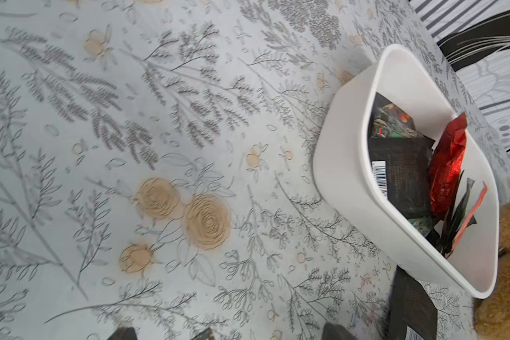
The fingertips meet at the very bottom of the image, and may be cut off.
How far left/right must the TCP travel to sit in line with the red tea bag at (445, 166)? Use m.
0.221 m right or so.
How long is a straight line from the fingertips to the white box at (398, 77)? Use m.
The fingertips are 0.301 m from the white box.
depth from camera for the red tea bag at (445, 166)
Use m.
Depth: 0.254 m.
